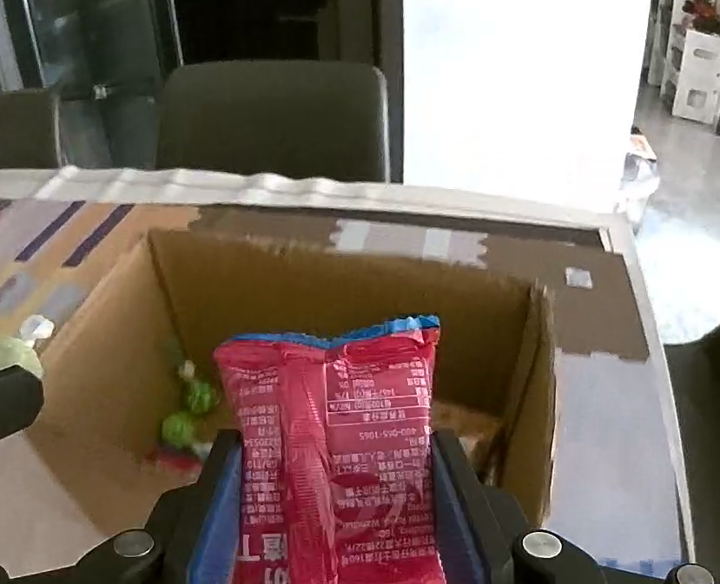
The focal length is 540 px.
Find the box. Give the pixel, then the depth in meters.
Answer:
(121,362), 0.292 meters

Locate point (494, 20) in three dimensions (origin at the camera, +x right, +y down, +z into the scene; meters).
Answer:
(0.327, -0.650, 1.138)

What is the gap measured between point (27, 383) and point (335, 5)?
1.594m

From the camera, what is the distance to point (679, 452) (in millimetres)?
337

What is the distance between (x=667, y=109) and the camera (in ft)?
9.801

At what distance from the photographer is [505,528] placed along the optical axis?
7.8 cm

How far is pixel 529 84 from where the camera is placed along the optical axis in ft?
4.009

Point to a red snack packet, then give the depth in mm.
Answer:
(333, 483), 105 mm

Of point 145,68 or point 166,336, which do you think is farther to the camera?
point 145,68

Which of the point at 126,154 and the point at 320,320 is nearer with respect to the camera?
the point at 320,320

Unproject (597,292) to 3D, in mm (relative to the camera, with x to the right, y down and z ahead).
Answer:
(231, 0, 484)

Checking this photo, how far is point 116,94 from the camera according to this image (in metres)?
1.681

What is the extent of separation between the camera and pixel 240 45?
3195 mm

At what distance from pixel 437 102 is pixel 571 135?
0.360 m

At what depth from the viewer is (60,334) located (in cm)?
23.7

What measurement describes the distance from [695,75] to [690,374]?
2.951 meters

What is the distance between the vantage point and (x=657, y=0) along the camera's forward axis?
115.22 inches

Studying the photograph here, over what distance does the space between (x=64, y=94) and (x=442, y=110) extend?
55.68 inches

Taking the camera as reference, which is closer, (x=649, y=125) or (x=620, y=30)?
(x=620, y=30)
